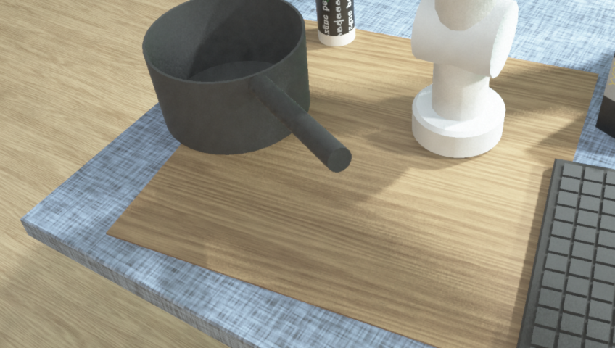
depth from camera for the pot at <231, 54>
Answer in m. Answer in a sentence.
Seen from the camera, the pot at <231, 54> lies at a depth of 0.855 metres.

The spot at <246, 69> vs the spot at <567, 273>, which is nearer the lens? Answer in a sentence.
Weighing the spot at <246, 69> against the spot at <567, 273> for camera distance, the nearer is the spot at <567, 273>.

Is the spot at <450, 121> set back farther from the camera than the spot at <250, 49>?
no

